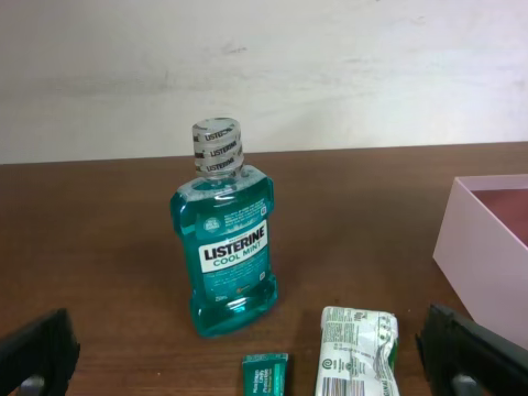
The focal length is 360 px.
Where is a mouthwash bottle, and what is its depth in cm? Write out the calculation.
Pixel: (223, 201)
Opposite edges: (173, 228), (267, 225)
Span in pixels = sqrt((267 - 173)^2 + (228 - 225)^2) = 94 px
Physical span ≈ 6.8 cm
Depth = focal length * physical span / span in pixels = 360 * 6.8 / 94 = 26.0 cm
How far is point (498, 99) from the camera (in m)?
0.574
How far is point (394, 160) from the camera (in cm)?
57.2
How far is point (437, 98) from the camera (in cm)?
57.4
